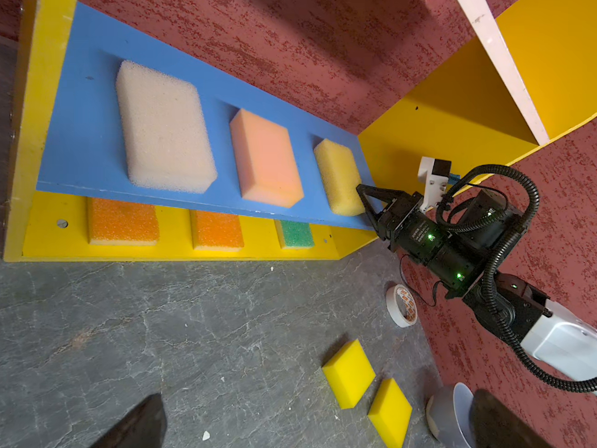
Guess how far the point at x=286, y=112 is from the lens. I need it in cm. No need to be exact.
49 cm

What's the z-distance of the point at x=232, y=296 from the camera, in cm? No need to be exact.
46 cm

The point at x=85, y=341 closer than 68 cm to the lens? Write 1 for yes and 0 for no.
1

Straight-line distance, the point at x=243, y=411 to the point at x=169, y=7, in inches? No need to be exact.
20 in

